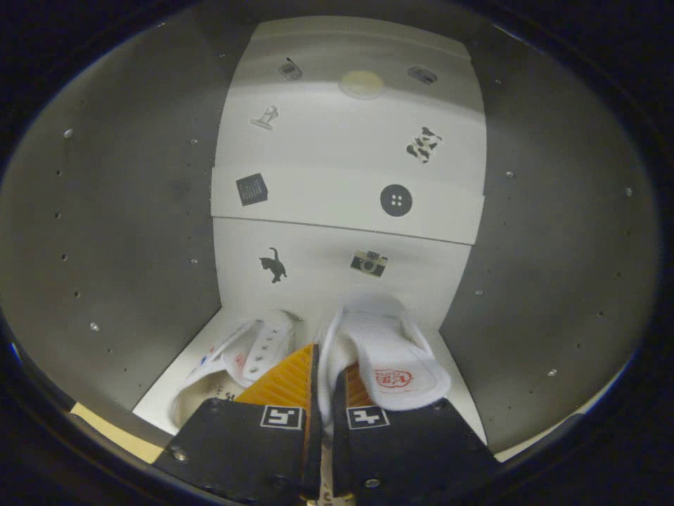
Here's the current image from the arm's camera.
farther of pixel (x=147, y=179) and pixel (x=196, y=238):
pixel (x=196, y=238)
depth difference (pixel (x=474, y=209) farther than pixel (x=154, y=386)):
11.0 centimeters
nearer item, pixel (x=469, y=355) vs pixel (x=457, y=338):
pixel (x=469, y=355)
distance camera to pixel (x=156, y=341):
16.6 centimeters
